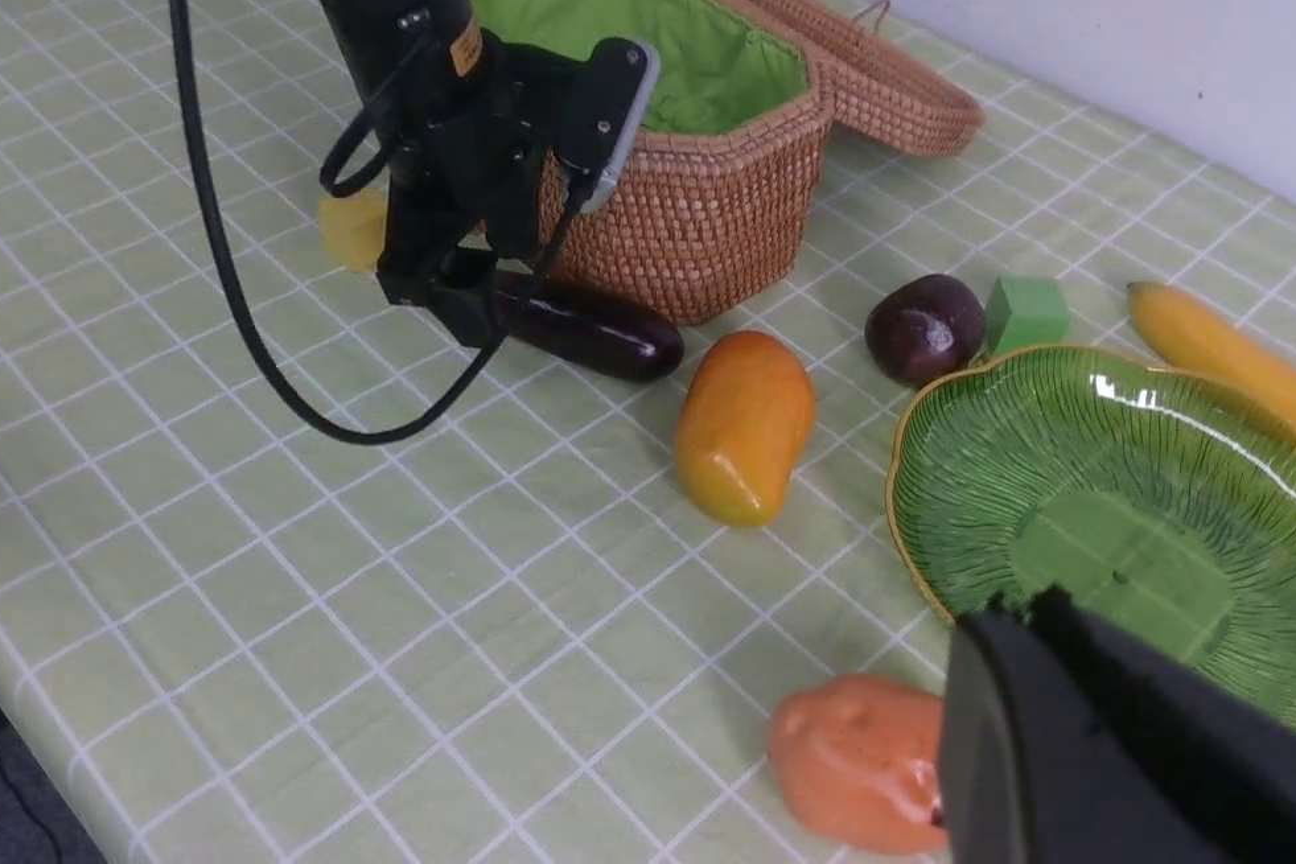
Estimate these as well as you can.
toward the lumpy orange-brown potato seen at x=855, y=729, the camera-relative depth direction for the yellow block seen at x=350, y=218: closer
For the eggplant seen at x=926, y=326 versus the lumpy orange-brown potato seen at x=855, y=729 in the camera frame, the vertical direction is up.
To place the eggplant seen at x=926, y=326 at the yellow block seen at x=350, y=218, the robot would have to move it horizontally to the left in the image.
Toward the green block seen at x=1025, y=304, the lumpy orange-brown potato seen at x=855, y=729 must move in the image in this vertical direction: up.
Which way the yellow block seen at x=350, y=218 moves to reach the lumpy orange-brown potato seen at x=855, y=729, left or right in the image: right.
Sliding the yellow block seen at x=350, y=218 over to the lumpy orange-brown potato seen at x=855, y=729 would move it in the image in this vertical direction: down.
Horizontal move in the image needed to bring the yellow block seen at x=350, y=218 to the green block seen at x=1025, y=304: right.
